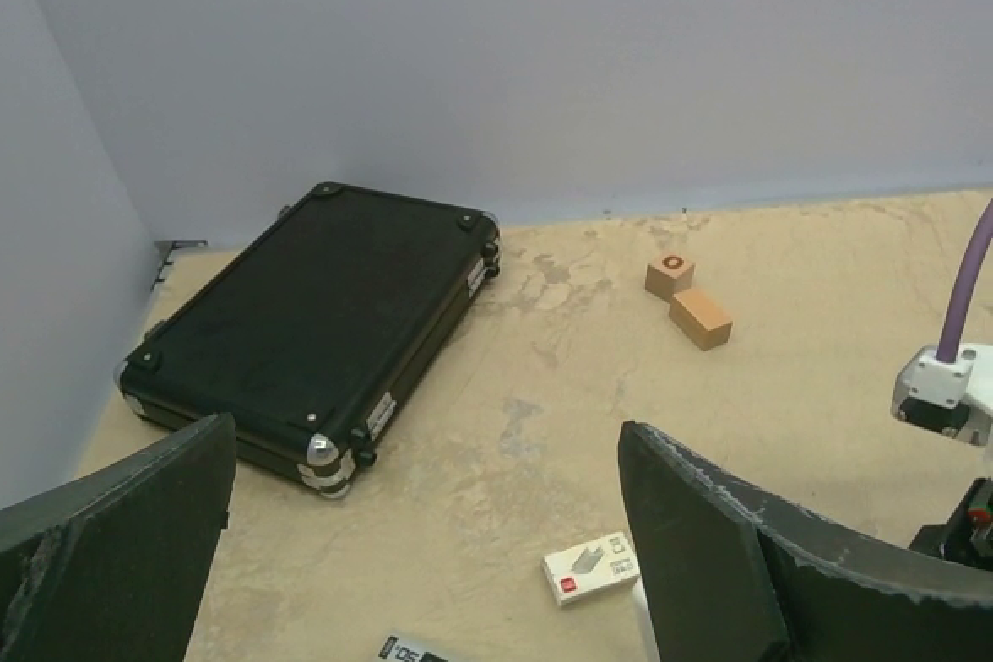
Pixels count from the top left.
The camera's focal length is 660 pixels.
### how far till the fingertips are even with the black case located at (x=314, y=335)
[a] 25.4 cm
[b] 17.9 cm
a

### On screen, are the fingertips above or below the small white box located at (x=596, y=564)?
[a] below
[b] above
b

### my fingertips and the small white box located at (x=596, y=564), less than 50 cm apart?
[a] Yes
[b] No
a

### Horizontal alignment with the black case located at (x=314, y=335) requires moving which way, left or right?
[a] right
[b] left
b

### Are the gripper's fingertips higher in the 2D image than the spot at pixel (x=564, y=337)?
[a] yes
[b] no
b

